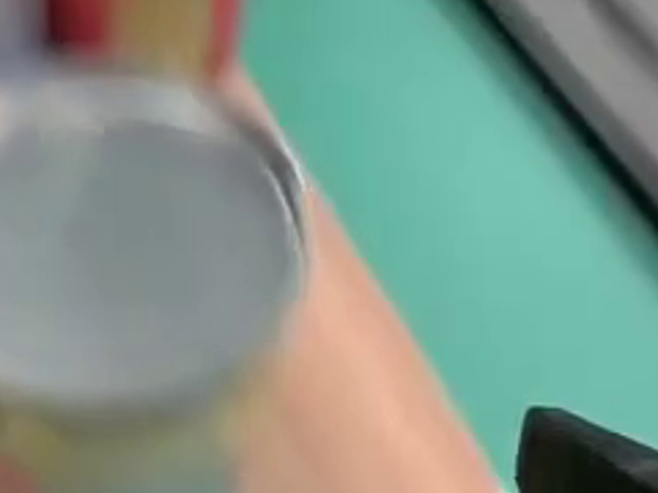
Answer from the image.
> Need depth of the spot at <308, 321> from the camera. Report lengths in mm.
250 mm.
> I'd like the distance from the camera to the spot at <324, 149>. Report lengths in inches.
19.1 in.
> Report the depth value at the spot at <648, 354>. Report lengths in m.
0.447 m.
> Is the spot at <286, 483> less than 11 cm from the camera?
No.
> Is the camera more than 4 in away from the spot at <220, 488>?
Yes.
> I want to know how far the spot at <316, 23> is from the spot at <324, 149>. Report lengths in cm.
10.0 cm.
